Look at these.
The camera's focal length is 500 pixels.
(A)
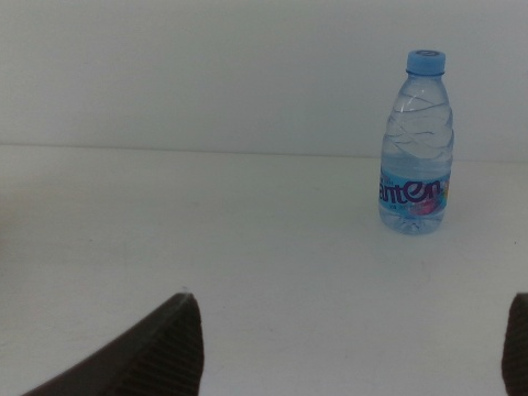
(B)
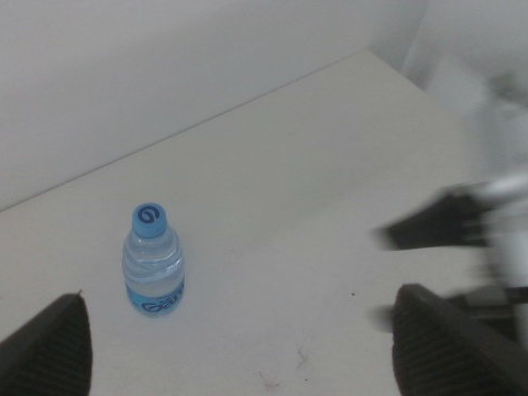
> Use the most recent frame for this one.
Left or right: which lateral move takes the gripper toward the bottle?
left
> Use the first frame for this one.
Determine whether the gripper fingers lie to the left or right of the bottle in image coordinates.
left
